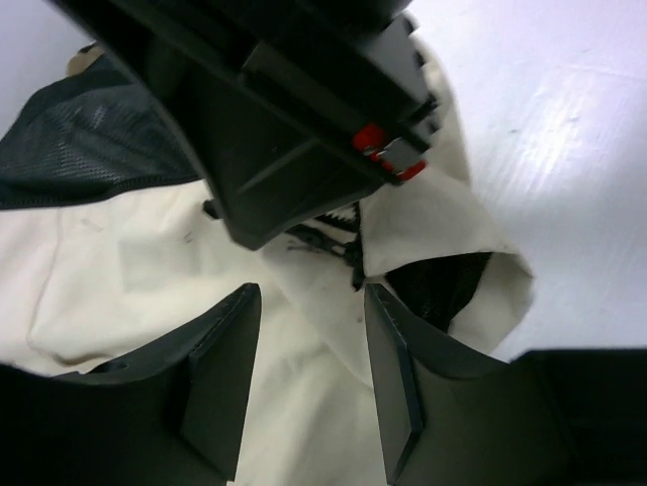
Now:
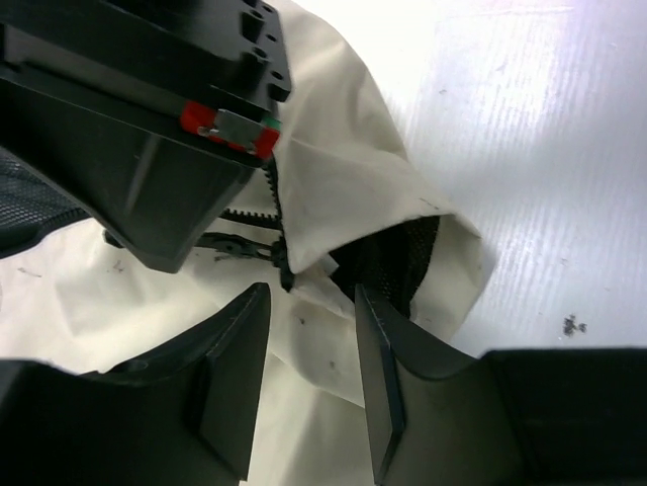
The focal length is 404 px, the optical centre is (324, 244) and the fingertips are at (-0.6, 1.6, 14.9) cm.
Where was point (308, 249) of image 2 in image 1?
[387, 257]
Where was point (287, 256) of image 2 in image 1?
[362, 258]
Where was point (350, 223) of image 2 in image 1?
[428, 241]
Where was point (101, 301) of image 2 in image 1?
[159, 264]
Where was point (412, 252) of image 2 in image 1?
[462, 277]
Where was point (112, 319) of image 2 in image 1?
[166, 284]
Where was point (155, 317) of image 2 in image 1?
[209, 289]
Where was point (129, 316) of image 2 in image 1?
[184, 284]
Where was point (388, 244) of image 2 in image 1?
[441, 265]
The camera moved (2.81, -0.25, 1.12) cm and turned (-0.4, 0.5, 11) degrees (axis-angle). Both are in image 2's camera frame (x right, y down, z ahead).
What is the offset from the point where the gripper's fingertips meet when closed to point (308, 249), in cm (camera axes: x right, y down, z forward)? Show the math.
Match in image 1: (387, 257)
Lens distortion: small
With the camera's turn undone = (387, 257) rotated by (0.4, -0.5, -11) degrees = (384, 242)
Disparity in x = 384 - 308 = 76 px
Pixels from centre = 384 - 324 = 60 px
Depth = (focal length * move right - pixels from centre * move ahead) / disparity = (404 * 2.81 - 60 * 1.12) / 76 = (1135.24 - 67.2) / 76 = 1068.04 / 76 = 14.1 cm
Right of the camera = (x - centre x) * depth / focal length = (308 - 324) * 14.1 / 404 = -0.6 cm
Down from the camera = (y - centre y) * depth / focal length = (249 - 244) * 14.1 / 404 = 0.2 cm
From the fingertips = (right, down, depth) - fingertips = (-0.6, 0.2, 14.1) - (-0.6, 1.6, 14.9) = (0.0, -1.4, -0.8) cm
Between the fingers? maybe
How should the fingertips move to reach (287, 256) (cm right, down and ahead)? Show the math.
Match in image 1: (362, 258)
Lens distortion: small
With the camera's turn undone = (362, 258) rotated by (0.4, -0.5, -11) degrees = (360, 248)
Disparity in x = 360 - 287 = 73 px
Pixels from centre = 360 - 324 = 36 px
Depth = (focal length * move right - pixels from centre * move ahead) / disparity = (404 * 2.81 - 36 * 1.12) / 73 = (1135.24 - 40.32) / 73 = 1094.92 / 73 = 15.0 cm
Right of the camera = (x - centre x) * depth / focal length = (287 - 324) * 15.0 / 404 = -1.4 cm
Down from the camera = (y - centre y) * depth / focal length = (256 - 244) * 15.0 / 404 = 0.4 cm
From the fingertips = (right, down, depth) - fingertips = (-1.4, 0.4, 15.0) - (-0.6, 1.6, 14.9) = (-0.8, -1.2, 0.1) cm
Between the fingers? maybe
